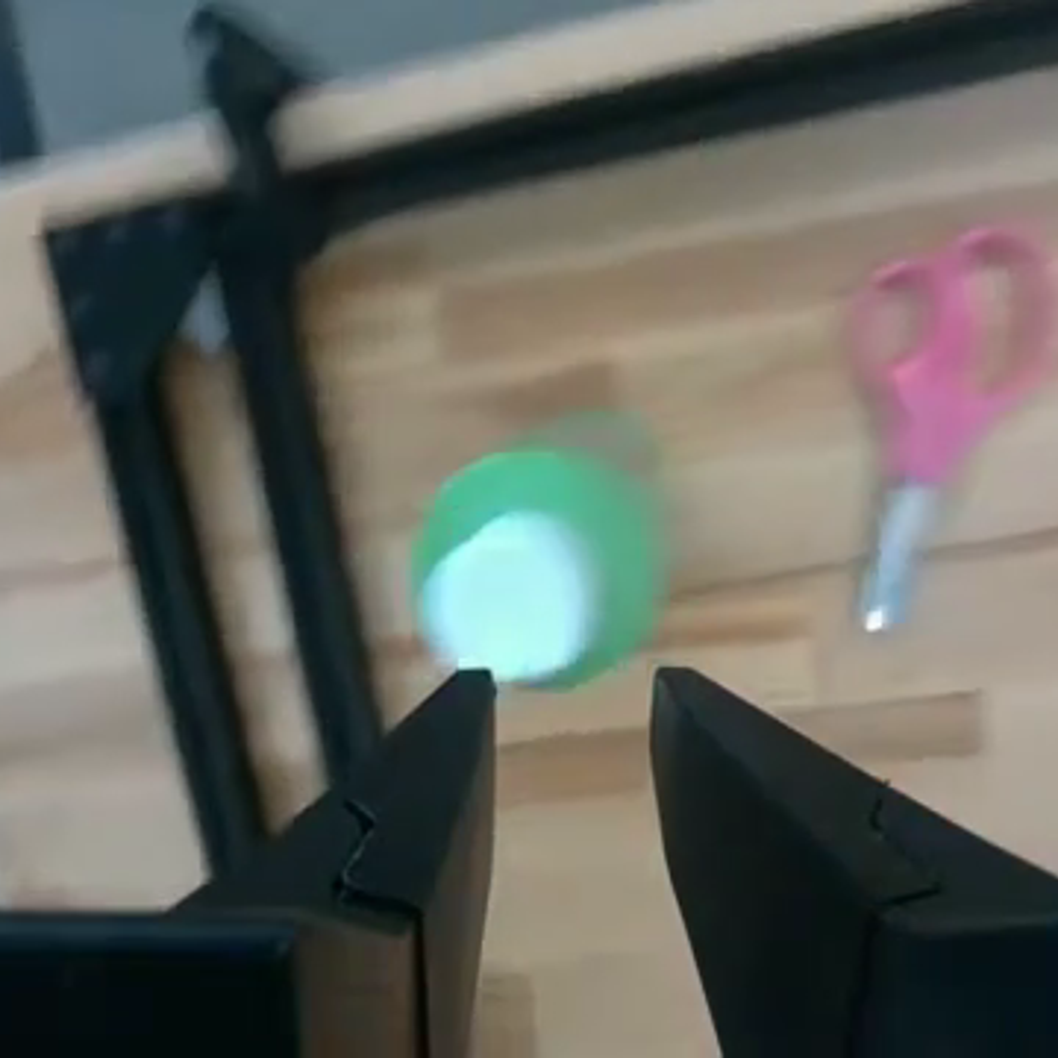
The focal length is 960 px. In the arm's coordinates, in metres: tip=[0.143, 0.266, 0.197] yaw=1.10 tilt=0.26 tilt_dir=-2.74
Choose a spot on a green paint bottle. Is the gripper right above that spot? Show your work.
Green paint bottle: at (536, 571)
Spot straight below the gripper: (618, 579)
Gap right in the picture: about -0.013 m
Gap up in the picture: about 0.003 m
Picture right, in the arm's axes = (cos(yaw), sin(yaw)) = (cos(1.10), sin(1.10)) = (0.454, 0.891)
Picture up, in the arm's axes = (-sin(yaw), cos(yaw)) = (-0.891, 0.454)
Move = gap right * picture right + gap up * picture up = -0.013 * (0.454, 0.891) + 0.003 * (-0.891, 0.454) = (-0.009, -0.010) m
Goal = tip + move = (0.143, 0.266) + (-0.009, -0.010) = (0.134, 0.256) m
Length of the move = sqrt((-0.009)^2 + (-0.010)^2) = 0.013 m
Lined up (within 0.02 m)? 0.013 < 0.02, so yes
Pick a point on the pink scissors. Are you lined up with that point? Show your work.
Pink scissors: at (930, 371)
Spot straight below the gripper: (618, 579)
Gap right in the picture: about 0.083 m
Gap up in the picture: about 0.035 m
Picture right, in the arm's axes = (cos(yaw), sin(yaw)) = (cos(1.10), sin(1.10)) = (0.454, 0.891)
Picture up, in the arm's axes = (-sin(yaw), cos(yaw)) = (-0.891, 0.454)
Move = gap right * picture right + gap up * picture up = 0.083 * (0.454, 0.891) + 0.035 * (-0.891, 0.454) = (0.006, 0.090) m
Goal = tip + move = (0.143, 0.266) + (0.006, 0.090) = (0.149, 0.356) m
Length of the move = sqrt(0.006^2 + 0.090^2) = 0.090 m
Lined up (within 0.02 m)? 0.090 >= 0.02, so no
